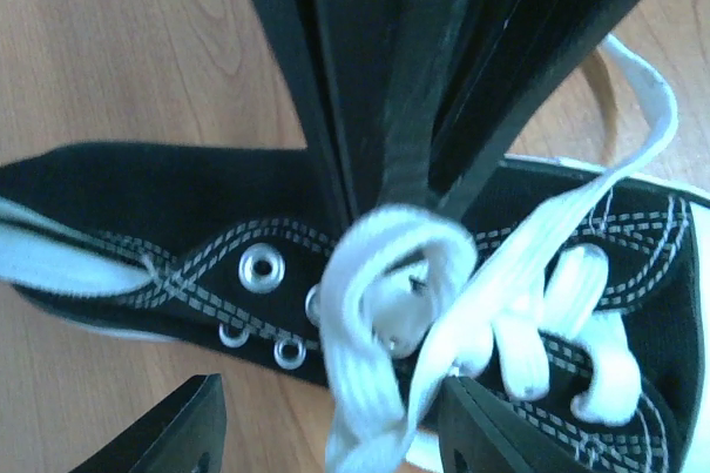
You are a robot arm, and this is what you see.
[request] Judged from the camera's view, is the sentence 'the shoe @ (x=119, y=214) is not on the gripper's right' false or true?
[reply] True
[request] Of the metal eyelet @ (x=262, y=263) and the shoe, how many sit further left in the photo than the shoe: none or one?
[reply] None
